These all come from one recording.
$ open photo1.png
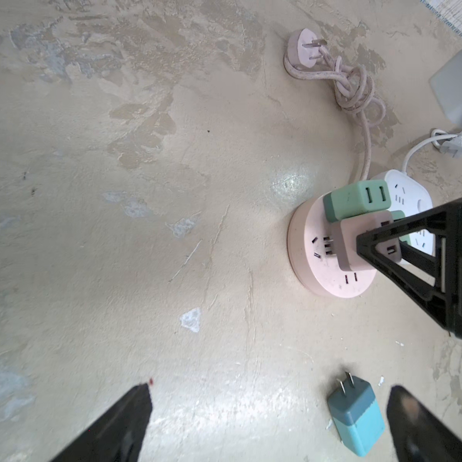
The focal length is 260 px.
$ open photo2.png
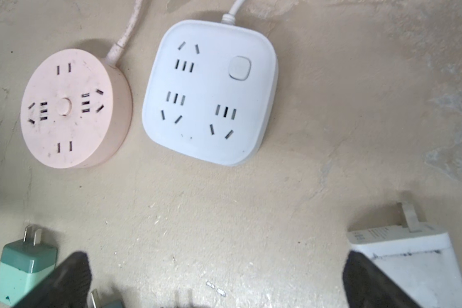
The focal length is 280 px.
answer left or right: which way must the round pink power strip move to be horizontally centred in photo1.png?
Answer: Left.
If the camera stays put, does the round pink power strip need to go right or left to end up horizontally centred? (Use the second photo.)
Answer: Right.
